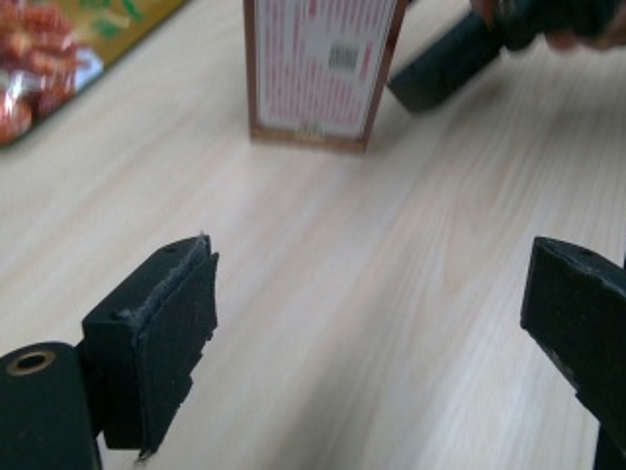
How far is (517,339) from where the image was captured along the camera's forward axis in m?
0.168

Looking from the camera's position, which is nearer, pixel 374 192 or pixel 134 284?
pixel 134 284

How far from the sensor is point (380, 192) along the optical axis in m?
0.204

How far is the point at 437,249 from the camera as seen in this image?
0.620 ft

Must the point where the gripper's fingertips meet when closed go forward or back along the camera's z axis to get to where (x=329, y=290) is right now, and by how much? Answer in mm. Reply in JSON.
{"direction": "forward", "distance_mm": 60}

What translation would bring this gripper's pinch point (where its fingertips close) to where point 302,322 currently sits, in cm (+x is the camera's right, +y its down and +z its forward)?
(-1.9, 2.6, 5.2)

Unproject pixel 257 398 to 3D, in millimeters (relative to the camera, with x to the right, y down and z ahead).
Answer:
(-19, 57, 148)

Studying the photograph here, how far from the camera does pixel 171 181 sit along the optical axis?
0.196m

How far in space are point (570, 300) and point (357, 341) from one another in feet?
0.308

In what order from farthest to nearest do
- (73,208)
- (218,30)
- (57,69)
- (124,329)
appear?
(218,30), (57,69), (73,208), (124,329)

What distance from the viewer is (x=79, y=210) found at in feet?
0.601

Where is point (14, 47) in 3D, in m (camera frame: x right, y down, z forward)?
(-0.152, -0.095, 0.223)

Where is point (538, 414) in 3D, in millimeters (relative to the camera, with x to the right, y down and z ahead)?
(84, 67, 153)

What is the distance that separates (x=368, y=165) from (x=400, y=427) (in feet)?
0.400

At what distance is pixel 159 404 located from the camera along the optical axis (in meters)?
0.072

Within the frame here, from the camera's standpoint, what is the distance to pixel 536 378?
160 millimetres

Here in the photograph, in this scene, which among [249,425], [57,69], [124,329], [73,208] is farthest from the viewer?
[57,69]

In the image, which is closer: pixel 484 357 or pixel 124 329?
pixel 124 329

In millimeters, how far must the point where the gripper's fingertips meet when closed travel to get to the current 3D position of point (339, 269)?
66

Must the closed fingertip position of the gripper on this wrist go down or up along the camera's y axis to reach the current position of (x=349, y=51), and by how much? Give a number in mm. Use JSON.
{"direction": "up", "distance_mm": 82}

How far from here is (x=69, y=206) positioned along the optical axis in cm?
18.4

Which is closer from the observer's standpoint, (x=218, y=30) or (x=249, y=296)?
(x=249, y=296)

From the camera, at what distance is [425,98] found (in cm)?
20.1

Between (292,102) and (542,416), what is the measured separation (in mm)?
164

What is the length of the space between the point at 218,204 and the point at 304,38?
0.258ft

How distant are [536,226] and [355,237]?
0.302 ft
